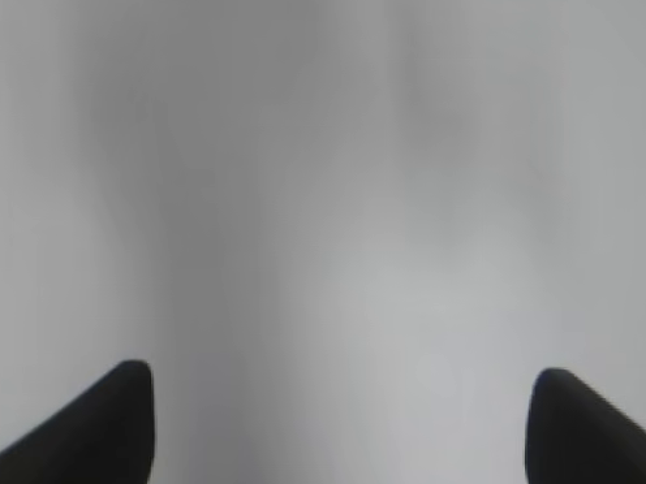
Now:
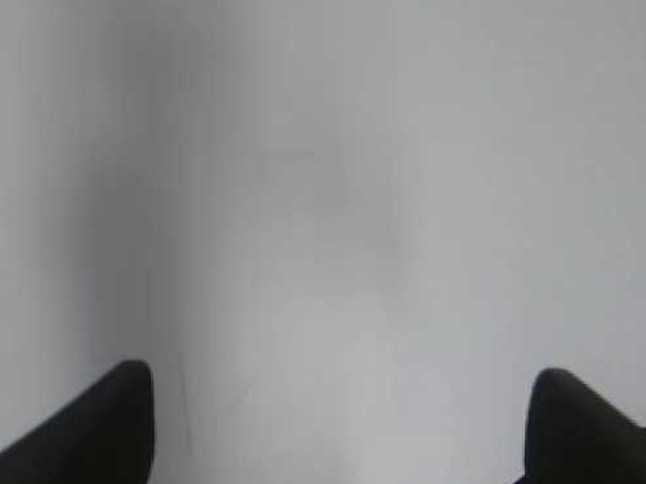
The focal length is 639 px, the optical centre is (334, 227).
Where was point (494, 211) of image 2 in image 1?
out of view
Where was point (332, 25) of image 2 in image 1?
out of view
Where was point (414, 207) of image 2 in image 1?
out of view
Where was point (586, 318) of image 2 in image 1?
out of view
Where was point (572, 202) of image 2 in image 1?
out of view
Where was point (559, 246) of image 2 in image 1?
out of view
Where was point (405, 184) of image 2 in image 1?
out of view
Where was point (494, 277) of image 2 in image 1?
out of view
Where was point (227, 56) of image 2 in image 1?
out of view
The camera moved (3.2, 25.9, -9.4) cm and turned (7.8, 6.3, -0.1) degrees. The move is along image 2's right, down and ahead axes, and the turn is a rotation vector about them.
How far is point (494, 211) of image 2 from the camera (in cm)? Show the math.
Same point in image 1: out of view, so can't triangulate
Depth by eye: about 30.8 cm
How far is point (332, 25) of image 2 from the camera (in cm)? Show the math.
Same point in image 1: out of view, so can't triangulate
Depth by eye: about 30.9 cm
